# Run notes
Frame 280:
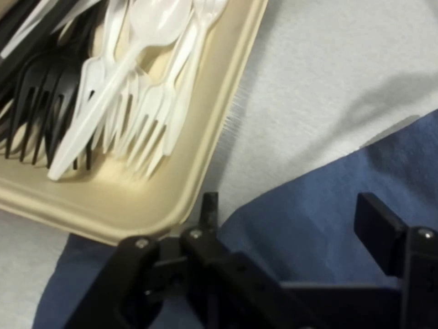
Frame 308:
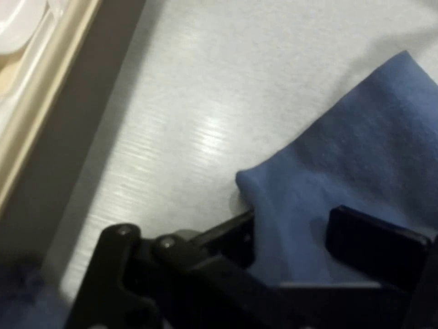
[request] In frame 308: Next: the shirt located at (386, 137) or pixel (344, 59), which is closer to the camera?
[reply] The shirt located at (386, 137) and pixel (344, 59) differ in depth, and the closer of them is the shirt located at (386, 137).
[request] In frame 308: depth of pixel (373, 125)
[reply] Pixel (373, 125) is at a depth of 154 millimeters.
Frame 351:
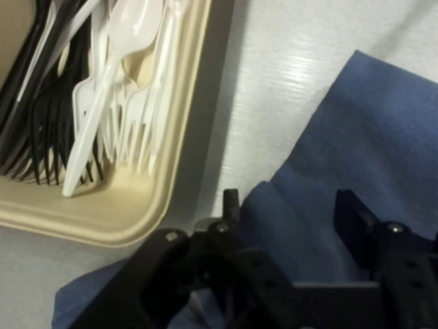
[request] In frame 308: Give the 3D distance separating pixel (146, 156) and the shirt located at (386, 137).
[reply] A string stretched from pixel (146, 156) to the shirt located at (386, 137) would measure 112 millimeters.
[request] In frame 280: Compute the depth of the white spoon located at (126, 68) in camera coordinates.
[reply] The scene depth at the white spoon located at (126, 68) is 183 millimeters.
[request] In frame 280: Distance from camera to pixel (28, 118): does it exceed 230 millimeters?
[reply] Nope
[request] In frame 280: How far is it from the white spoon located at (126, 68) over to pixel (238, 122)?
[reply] Between the white spoon located at (126, 68) and pixel (238, 122), the distance is 72 millimeters.
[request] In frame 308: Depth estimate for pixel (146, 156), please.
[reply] The range from the camera to pixel (146, 156) is 163 millimeters.
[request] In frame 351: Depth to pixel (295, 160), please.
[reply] From where the picture was taken, pixel (295, 160) is about 187 millimeters away.
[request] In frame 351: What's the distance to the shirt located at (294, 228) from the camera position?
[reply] The camera sees the shirt located at (294, 228) at a depth of 177 millimeters.
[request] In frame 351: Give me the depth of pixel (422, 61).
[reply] Pixel (422, 61) lies at roughly 184 millimeters from the camera.
